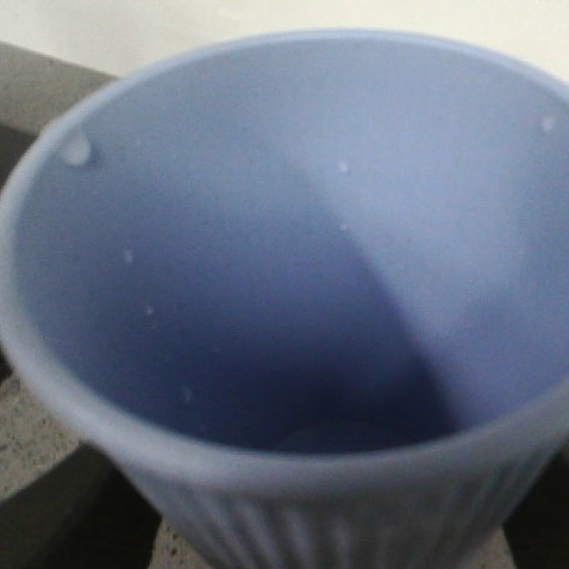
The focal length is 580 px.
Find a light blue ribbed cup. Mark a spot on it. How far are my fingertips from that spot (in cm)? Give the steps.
Where the fingertips would meet: at (344, 431), depth ≈ 11.7 cm
Light blue ribbed cup: at (327, 276), depth ≈ 12.9 cm
Forward = object depth - fingertip depth = 12.9 - 11.7 = 1.2 cm
Right of the fingertips ≈ -0.4 cm
Down from the fingertips ≈ -3.1 cm
Straight-line distance = sqrt(forward^2 + right^2 + down^2) = sqrt(1.2^2 + (-0.4)^2 + (-3.1)^2) = 3.3 cm
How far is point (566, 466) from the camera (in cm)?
7.8
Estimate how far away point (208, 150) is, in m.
0.100
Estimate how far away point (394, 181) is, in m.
0.111
